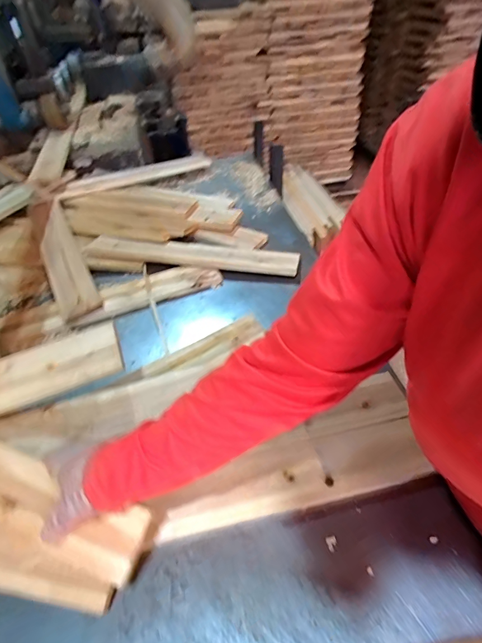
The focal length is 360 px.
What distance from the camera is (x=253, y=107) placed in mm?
1964

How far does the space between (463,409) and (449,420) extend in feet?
0.051

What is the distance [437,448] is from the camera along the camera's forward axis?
0.866 feet

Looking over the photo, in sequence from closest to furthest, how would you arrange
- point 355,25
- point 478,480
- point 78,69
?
1. point 478,480
2. point 78,69
3. point 355,25

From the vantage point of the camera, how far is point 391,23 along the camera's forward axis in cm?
214.9

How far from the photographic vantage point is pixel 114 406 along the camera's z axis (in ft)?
1.775

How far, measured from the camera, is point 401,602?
390 mm

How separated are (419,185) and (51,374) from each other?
510 mm

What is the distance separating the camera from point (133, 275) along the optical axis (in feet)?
2.786

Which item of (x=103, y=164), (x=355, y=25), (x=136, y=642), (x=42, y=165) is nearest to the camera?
(x=136, y=642)

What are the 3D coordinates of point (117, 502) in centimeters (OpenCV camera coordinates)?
(-12.8, 18.8, 37.6)

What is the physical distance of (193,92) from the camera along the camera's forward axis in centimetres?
186.5

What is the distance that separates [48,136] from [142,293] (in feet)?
2.593

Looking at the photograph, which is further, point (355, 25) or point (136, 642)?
point (355, 25)

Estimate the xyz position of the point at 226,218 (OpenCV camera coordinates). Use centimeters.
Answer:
(-3.9, -26.7, 94.8)

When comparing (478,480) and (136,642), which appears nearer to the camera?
(478,480)

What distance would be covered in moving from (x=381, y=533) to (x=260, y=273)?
51.1 centimetres

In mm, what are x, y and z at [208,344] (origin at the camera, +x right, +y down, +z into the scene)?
(-58, 40, 650)

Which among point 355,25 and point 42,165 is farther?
point 355,25

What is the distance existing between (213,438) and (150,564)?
0.672 ft

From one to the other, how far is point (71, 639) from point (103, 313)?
508 millimetres

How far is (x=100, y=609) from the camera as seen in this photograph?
389mm

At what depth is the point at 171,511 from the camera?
452mm
